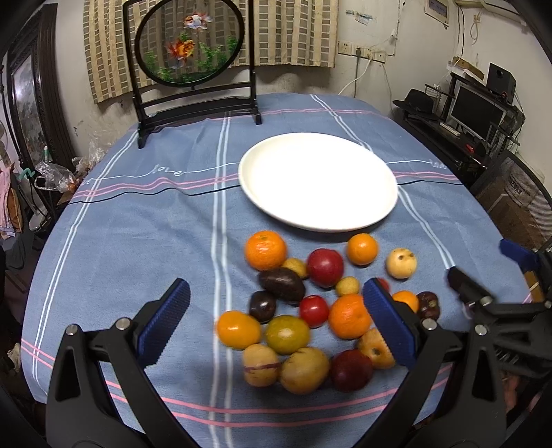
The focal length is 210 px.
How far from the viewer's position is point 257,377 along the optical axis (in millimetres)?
132

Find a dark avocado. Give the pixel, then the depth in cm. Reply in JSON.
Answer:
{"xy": [281, 283], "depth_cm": 18.7}

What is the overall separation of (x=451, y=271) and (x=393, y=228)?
0.545 feet

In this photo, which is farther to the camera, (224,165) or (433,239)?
(224,165)

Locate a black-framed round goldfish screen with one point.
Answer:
(188, 45)

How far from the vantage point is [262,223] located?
0.287m

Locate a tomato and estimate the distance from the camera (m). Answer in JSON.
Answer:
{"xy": [313, 310], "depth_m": 0.180}

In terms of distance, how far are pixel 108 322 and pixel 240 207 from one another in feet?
0.809

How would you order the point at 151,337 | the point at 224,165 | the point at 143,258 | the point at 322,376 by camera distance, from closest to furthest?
the point at 151,337 → the point at 322,376 → the point at 143,258 → the point at 224,165

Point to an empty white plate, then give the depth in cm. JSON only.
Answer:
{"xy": [317, 179], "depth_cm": 34.7}

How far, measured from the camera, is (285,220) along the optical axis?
9.74 inches

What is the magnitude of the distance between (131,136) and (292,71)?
940mm

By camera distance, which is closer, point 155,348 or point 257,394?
point 155,348

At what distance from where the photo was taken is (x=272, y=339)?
0.524 feet

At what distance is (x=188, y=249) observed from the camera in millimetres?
253

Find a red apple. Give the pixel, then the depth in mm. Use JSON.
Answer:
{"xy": [325, 267], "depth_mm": 204}

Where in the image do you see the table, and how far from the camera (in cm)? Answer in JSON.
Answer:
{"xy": [132, 235], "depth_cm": 26.4}

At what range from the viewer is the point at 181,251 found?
0.825 feet

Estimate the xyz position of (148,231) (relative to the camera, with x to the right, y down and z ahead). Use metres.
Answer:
(-0.187, 0.018, 0.270)

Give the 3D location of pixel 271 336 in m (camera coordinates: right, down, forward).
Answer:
(-0.004, 0.100, 0.161)

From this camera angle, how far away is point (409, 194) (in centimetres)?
32.3

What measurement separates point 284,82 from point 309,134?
0.891 m

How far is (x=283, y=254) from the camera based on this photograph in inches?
8.84
